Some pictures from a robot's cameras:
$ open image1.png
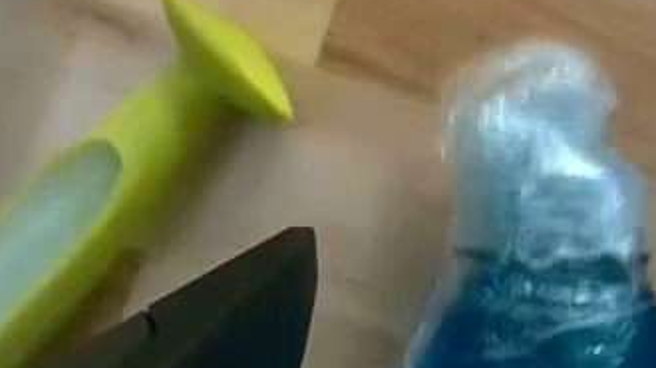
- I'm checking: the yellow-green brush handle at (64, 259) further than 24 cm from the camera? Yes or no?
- No.
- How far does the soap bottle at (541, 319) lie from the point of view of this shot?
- 10.9 cm.
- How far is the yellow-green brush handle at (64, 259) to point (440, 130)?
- 6.9 cm.
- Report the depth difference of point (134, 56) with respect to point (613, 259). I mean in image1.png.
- 2.4 cm.
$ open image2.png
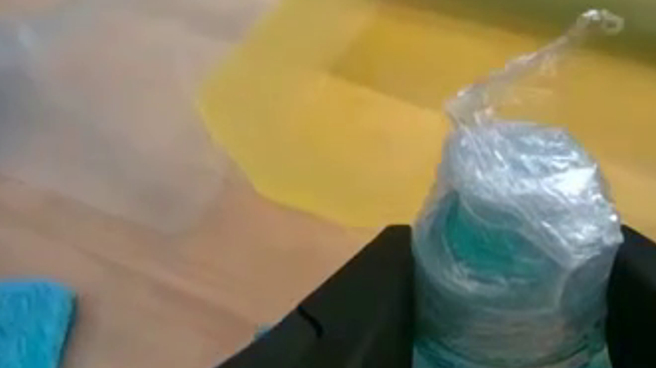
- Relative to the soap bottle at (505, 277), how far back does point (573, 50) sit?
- 28.5 cm.
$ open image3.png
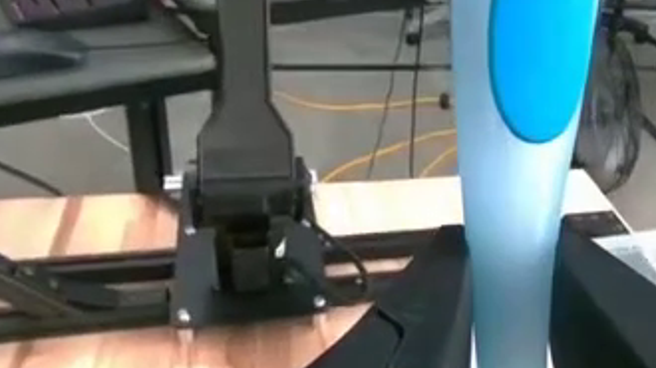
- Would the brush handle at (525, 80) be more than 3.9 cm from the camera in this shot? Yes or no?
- Yes.
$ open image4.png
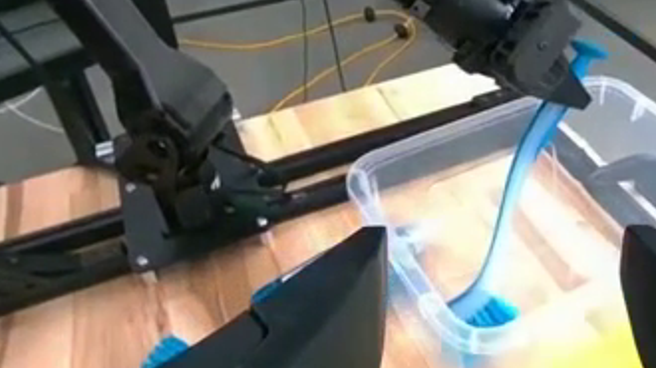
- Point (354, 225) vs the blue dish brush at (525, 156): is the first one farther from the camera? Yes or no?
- Yes.
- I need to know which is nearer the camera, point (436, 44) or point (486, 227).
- Point (486, 227).
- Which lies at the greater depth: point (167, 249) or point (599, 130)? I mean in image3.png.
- Point (599, 130).
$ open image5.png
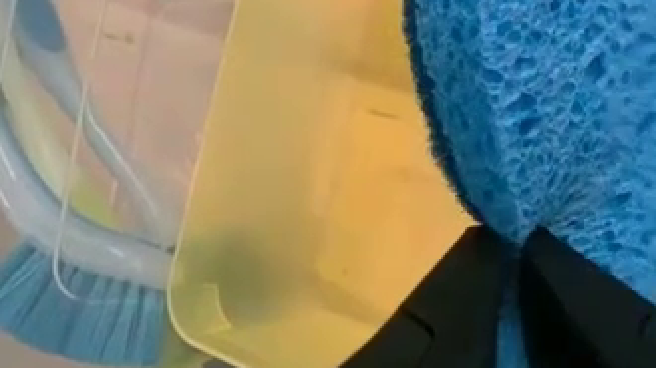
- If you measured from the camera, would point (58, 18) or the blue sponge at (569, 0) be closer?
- The blue sponge at (569, 0).
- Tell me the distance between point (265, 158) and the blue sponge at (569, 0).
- 18.9 cm.
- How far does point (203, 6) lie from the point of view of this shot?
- 25.5 cm.
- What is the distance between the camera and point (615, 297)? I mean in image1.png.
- 10.8 cm.
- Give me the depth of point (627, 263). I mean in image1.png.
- 11.0 cm.
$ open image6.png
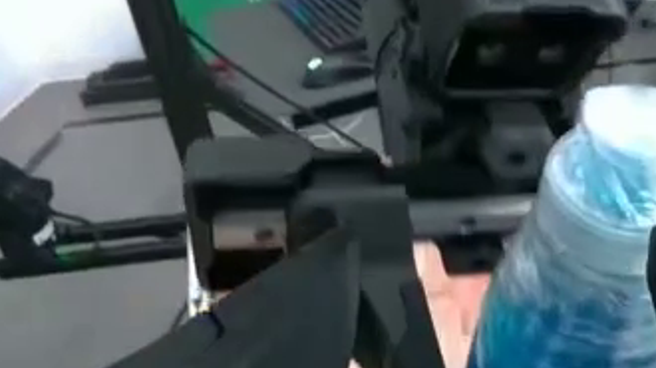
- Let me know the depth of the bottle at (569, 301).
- 12.1 cm.
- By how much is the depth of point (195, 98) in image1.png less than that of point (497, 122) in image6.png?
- 6.7 cm.
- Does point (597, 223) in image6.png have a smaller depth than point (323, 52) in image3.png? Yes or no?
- Yes.
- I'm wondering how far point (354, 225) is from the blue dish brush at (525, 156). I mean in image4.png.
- 20.8 cm.
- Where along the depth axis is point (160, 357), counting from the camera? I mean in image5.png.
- 26.6 cm.
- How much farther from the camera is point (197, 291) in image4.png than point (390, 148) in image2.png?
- 24.4 cm.
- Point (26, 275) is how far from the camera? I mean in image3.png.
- 53.2 cm.
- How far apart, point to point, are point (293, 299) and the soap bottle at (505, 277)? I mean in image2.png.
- 23.2 cm.
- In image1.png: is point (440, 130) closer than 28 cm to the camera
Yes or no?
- Yes.
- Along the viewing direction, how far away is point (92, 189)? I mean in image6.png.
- 273.2 cm.
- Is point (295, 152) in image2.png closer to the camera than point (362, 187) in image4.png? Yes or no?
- Yes.
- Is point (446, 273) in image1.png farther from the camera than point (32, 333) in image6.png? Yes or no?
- No.
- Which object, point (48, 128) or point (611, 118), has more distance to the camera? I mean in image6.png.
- Point (48, 128).
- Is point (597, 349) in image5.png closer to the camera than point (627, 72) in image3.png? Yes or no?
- Yes.
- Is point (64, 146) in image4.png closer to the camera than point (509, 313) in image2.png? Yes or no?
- No.
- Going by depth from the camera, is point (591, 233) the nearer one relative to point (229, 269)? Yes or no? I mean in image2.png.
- Yes.
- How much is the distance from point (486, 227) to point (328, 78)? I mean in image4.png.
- 181.1 cm.
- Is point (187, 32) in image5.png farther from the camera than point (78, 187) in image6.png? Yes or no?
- No.
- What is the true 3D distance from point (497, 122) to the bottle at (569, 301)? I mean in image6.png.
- 8.4 cm.
